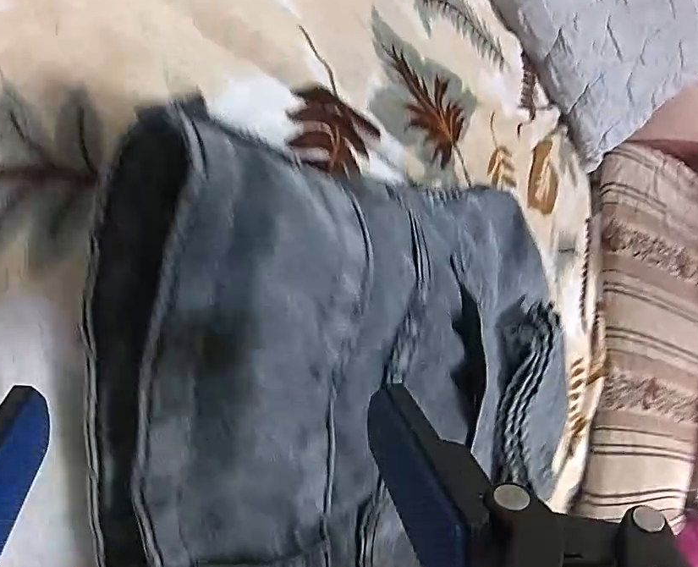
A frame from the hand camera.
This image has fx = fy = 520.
| proximity winner the spot at [541, 458] vs the spot at [228, 171] | spot at [228, 171] |
| d(the spot at [420, 107], the striped folded blanket at pixel [649, 327]) (centimetres) | 73 |
